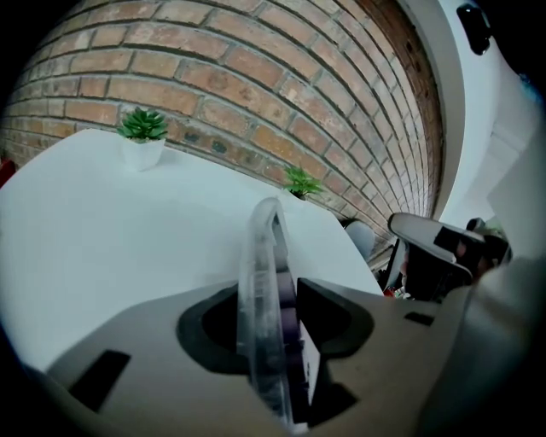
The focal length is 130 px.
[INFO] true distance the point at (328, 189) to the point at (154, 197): 42.0 centimeters
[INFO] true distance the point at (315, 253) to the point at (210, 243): 17.8 centimeters
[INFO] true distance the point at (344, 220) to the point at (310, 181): 38.1 centimeters
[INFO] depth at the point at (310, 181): 24.2 centimeters
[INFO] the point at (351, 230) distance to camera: 49.6 centimeters
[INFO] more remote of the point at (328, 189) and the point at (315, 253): the point at (328, 189)
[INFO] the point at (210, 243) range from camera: 13.1 centimeters
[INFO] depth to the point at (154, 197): 12.6 centimeters
